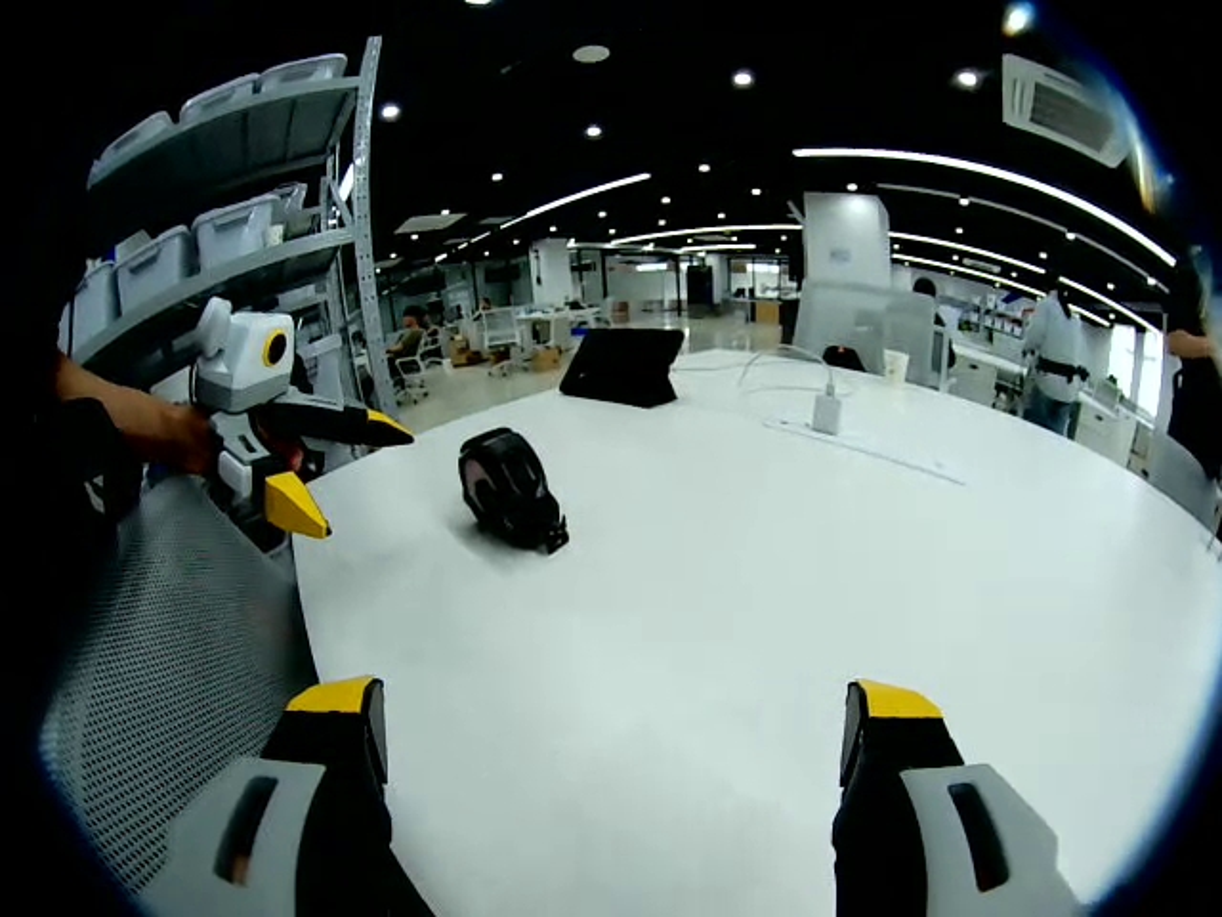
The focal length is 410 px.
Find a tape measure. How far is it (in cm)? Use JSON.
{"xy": [508, 488], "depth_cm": 29.8}
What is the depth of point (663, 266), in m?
4.92
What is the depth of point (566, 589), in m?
0.27
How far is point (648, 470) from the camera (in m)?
0.42
